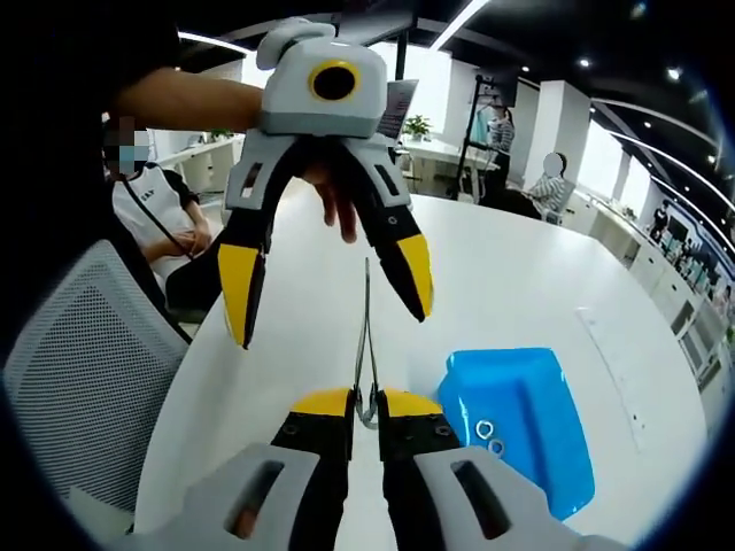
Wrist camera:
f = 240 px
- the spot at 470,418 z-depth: 0.183 m
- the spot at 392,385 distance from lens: 0.213 m
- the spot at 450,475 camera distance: 0.044 m
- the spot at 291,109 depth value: 0.108 m
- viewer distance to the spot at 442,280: 0.348 m
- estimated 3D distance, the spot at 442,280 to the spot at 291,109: 0.301 m
